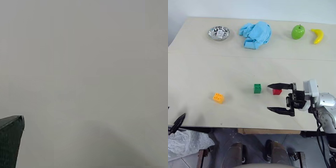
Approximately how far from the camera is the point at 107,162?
124 mm

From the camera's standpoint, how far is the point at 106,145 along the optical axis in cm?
13.1

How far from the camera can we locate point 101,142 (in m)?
0.134

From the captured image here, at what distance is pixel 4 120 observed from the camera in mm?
95

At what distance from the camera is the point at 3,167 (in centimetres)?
7.9
